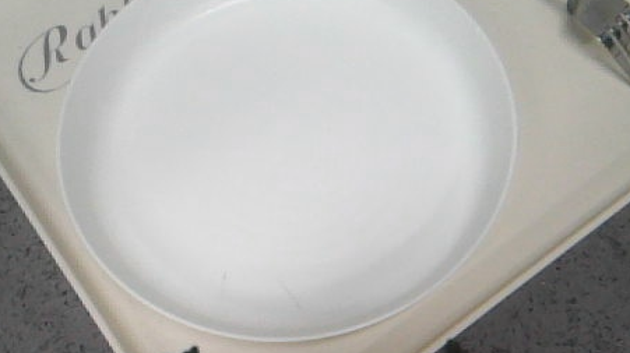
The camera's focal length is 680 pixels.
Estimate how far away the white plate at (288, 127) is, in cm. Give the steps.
Actual size ≈ 18.4 cm
Edge pixels: (59, 143), (514, 143)
Size in the image = 514 − 59 = 455 px
Depth = focal length × actual size / size in the image = 680 × 18.4 / 455 = 27.5 cm
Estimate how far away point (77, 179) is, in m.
0.276
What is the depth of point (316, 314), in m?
0.263
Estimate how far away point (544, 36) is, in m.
0.310
